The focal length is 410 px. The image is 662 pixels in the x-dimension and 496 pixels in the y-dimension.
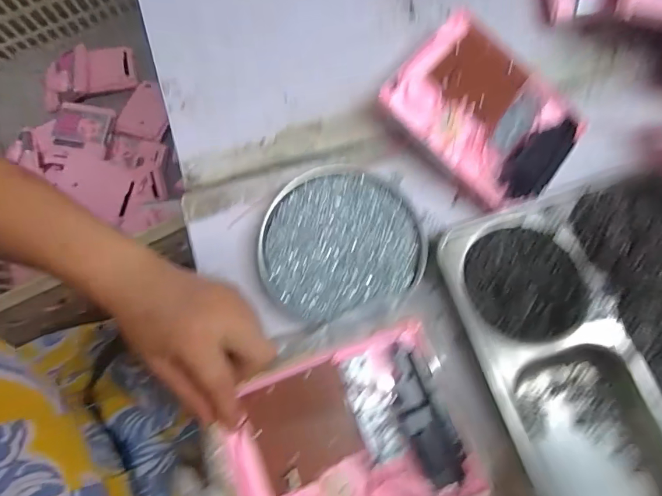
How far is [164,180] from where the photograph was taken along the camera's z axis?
99.4cm

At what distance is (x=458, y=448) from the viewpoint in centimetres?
28.7

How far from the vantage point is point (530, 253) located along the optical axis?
13.06 inches

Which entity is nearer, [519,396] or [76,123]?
[519,396]

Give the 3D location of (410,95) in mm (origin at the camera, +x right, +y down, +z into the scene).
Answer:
(69, -132, 357)

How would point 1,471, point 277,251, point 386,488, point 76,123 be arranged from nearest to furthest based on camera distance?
point 1,471 → point 386,488 → point 277,251 → point 76,123

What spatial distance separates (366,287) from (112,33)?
4.135 feet

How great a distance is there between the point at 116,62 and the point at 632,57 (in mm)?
1146

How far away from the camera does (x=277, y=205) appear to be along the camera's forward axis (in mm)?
352

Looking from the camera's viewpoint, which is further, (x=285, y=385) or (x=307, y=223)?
(x=307, y=223)

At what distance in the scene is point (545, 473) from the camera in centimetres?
31.1

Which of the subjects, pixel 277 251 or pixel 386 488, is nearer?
pixel 386 488

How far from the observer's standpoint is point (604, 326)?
31.0cm

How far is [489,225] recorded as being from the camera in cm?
33.8

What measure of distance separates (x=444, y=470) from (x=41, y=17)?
1.382m

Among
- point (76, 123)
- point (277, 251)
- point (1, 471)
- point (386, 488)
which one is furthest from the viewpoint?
point (76, 123)

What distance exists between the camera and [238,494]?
297 mm

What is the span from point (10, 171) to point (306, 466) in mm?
326

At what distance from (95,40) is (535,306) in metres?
1.376

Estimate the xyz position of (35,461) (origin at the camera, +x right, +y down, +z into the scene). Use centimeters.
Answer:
(-14.9, 10.8, 21.3)

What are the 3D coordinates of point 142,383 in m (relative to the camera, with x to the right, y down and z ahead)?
(-0.177, 0.127, 0.393)

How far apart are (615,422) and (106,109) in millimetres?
1186

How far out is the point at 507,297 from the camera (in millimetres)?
322
